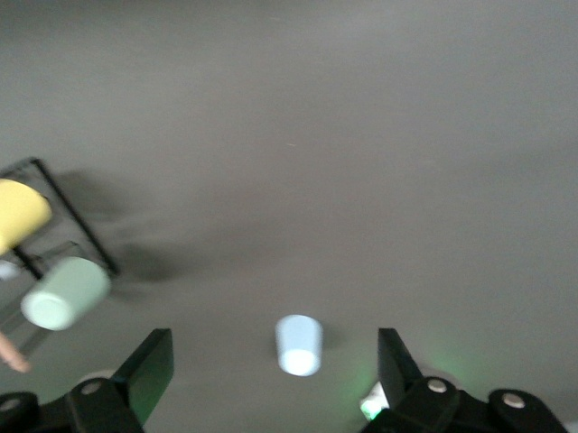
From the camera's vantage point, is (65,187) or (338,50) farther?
(65,187)

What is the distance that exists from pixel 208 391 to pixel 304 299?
30.9 cm

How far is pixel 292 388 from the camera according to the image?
73.1 centimetres

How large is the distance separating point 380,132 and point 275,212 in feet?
0.68

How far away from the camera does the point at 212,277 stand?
62.1cm

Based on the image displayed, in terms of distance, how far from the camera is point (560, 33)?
479mm

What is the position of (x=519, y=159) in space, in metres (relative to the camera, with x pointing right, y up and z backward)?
(0.360, 0.093, -0.547)

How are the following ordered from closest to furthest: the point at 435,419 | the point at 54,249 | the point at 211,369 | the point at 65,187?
the point at 435,419 → the point at 65,187 → the point at 54,249 → the point at 211,369

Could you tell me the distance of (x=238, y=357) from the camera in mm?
695

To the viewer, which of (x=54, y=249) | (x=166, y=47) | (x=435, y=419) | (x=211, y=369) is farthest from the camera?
(x=211, y=369)

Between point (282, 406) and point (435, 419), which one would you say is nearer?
point (435, 419)

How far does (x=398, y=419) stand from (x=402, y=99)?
0.50 meters

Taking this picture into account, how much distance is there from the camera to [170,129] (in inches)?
20.49

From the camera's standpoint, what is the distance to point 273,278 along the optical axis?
2.047ft

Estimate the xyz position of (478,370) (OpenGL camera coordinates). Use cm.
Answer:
(38.9, -31.8, -72.1)

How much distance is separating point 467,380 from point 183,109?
2.503 feet

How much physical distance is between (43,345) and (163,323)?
0.814 feet

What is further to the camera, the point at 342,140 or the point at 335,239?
the point at 335,239

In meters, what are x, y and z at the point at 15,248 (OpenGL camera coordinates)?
(-0.456, -0.051, -0.572)

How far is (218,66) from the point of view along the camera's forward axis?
488 millimetres

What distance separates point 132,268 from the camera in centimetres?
61.2

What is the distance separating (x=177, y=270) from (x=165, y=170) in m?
0.18

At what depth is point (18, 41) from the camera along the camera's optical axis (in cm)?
47.2
